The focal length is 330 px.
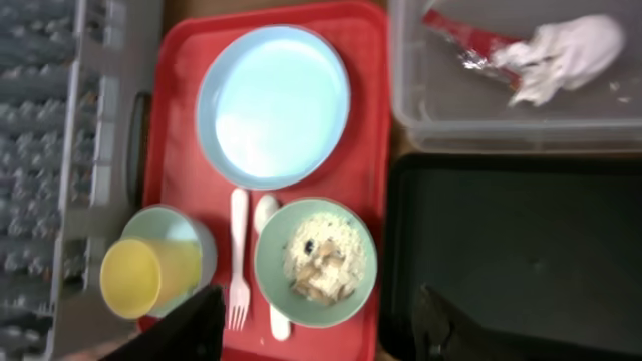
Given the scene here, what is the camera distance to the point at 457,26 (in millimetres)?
301

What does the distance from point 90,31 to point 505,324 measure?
519mm

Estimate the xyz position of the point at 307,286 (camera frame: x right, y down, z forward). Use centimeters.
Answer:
(-1.1, 10.8, 33.1)

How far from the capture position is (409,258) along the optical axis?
12.66 inches

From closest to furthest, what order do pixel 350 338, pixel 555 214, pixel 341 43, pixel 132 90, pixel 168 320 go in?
pixel 168 320 < pixel 555 214 < pixel 350 338 < pixel 341 43 < pixel 132 90

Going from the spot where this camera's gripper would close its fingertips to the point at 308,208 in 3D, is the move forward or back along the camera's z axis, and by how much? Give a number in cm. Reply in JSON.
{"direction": "forward", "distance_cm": 23.2}

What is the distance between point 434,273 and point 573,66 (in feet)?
0.695

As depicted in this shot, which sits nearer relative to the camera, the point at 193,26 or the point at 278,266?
the point at 278,266

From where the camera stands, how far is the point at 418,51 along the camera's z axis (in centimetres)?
33.1

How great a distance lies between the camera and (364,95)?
348mm

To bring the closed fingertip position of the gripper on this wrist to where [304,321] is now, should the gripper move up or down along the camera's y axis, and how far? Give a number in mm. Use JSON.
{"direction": "down", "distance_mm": 98}

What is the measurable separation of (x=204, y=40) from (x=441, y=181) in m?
0.337

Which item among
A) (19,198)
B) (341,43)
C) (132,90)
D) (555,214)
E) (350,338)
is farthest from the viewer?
(19,198)

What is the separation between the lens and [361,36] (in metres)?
0.354

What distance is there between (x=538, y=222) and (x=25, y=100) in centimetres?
67.5

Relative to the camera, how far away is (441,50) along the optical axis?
0.325 m

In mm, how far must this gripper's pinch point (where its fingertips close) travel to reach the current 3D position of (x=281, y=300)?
244

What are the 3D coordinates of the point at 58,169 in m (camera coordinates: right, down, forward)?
(-0.370, -0.014, 0.459)

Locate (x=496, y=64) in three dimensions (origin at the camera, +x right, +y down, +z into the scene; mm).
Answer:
(161, -104, 292)

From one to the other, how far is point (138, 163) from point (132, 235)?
0.095 metres

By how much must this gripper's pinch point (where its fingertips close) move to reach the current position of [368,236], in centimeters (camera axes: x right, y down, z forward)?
(4.7, 1.7, 20.7)

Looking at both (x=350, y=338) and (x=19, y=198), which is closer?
(x=350, y=338)

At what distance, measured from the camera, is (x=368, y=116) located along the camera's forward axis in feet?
1.132

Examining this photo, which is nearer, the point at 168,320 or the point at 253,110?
the point at 168,320

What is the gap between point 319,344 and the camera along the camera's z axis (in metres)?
0.342

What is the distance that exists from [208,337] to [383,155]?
0.266 meters

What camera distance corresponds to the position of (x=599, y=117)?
0.924 feet
